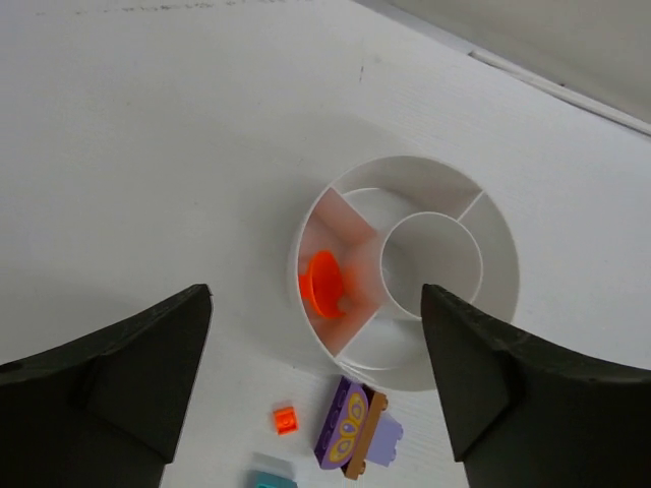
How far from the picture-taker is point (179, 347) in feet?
0.400

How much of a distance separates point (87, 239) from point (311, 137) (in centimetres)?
19.5

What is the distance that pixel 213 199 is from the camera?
12.64 inches

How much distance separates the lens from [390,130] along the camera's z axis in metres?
0.360

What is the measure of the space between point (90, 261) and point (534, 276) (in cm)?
37.9

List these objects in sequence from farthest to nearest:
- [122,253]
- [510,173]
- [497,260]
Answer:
[510,173], [122,253], [497,260]

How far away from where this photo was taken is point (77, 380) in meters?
0.074

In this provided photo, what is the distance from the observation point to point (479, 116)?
0.381 meters

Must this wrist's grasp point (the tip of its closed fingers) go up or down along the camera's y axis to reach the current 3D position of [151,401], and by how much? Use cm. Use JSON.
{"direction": "down", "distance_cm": 2.3}

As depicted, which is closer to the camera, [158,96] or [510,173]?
[158,96]

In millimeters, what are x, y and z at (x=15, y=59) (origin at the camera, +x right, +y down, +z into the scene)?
(-242, -147, 305)

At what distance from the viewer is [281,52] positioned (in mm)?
349

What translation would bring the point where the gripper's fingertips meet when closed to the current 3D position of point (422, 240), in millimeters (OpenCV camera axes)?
(69, -23, 120)

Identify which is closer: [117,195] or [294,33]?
[117,195]

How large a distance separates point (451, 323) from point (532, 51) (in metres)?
0.390

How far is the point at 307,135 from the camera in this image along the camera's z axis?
34.4cm

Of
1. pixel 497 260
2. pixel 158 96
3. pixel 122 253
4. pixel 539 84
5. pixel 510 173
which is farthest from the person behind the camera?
pixel 539 84

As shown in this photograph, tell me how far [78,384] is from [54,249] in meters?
0.271

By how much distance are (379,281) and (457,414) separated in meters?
0.121

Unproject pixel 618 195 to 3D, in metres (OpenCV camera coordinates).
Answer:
(0.296, -0.055, 0.402)

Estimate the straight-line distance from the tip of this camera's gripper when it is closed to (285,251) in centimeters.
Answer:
18.0

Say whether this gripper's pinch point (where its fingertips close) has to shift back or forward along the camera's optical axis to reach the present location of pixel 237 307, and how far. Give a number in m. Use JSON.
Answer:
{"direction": "forward", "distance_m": 0.164}

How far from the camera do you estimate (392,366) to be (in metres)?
0.330

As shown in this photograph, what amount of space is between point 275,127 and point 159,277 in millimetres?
155

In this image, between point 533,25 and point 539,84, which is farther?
point 539,84

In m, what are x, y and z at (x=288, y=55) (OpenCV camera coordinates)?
(-0.036, -0.172, 0.350)

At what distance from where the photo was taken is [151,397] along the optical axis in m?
0.103
